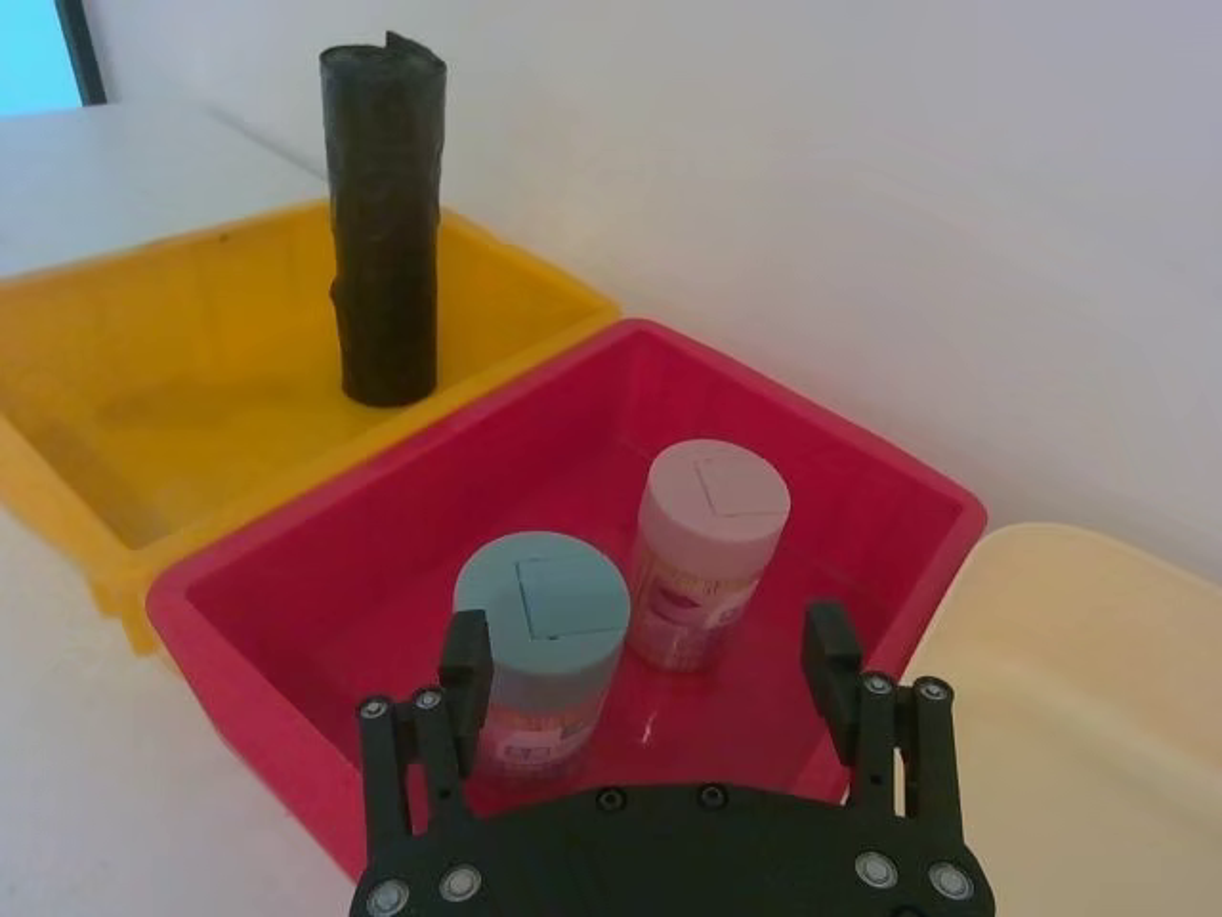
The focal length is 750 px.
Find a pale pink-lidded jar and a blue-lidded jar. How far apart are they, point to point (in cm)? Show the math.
Pale pink-lidded jar: at (713, 545), depth: about 23.7 cm
Blue-lidded jar: at (539, 639), depth: about 19.5 cm
Gap across the image: about 5.4 cm
Depth gap = 23.7 - 19.5 = 4.2 cm
Straight-line distance = sqrt(gap across the image^2 + depth gap^2) = sqrt(5.4^2 + 4.2^2) = 6.8 cm
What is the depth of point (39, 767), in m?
0.232
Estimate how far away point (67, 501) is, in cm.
22.5
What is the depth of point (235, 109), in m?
0.568
